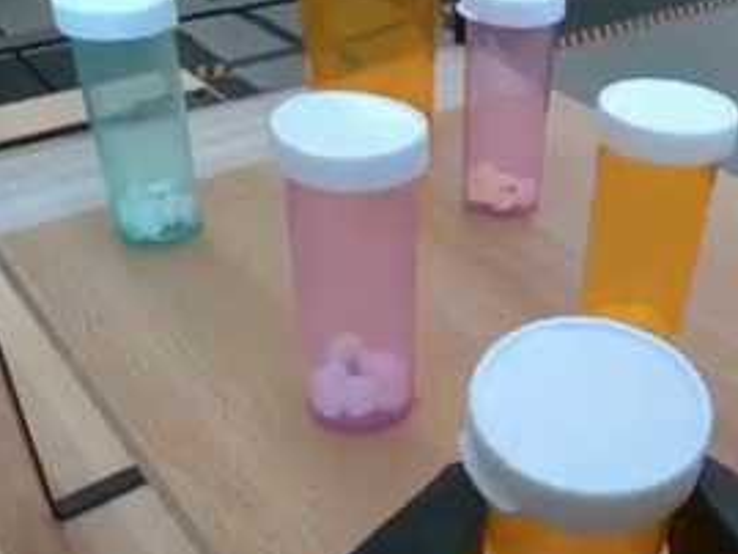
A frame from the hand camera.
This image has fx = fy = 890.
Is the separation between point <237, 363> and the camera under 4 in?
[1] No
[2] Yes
1
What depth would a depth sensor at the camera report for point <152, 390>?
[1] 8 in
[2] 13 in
1
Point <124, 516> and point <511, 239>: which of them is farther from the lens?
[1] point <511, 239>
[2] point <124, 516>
2
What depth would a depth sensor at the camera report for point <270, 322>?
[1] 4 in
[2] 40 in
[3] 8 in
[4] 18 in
3
